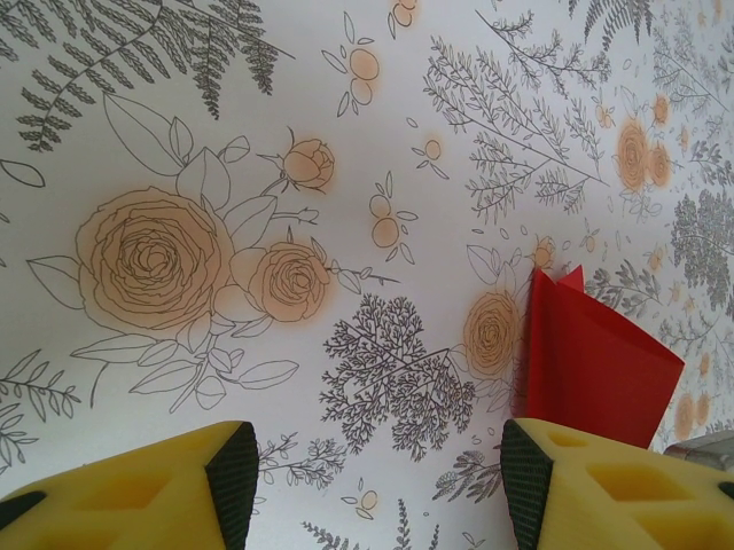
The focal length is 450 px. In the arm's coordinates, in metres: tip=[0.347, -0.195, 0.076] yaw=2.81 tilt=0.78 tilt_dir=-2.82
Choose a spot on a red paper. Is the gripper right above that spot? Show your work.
Red paper: pixel (602, 378)
Going straight down, the gripper lands at: (260, 383)
Error right in the image ≈ 0.155 m
Error up in the image ≈ -0.017 m
Image right, in the arm's axes = (cos(yaw), sin(yaw)) = (cos(2.81), sin(2.81)) = (-0.946, 0.326)
Image up, in the arm's axes = (-sin(yaw), cos(yaw)) = (-0.326, -0.946)
Move = error right · image right + error up · image up = 0.155 · (-0.946, 0.326) + (-0.017) · (-0.326, -0.946) = (-0.141, 0.067) m
Target = tip + move = (0.347, -0.195) + (-0.141, 0.067) = (0.206, -0.128) m
Distance to move = √((-0.141)² + 0.067²) = 0.156 m
Lined up (within 0.02 m)? 0.156 ≥ 0.02, so no
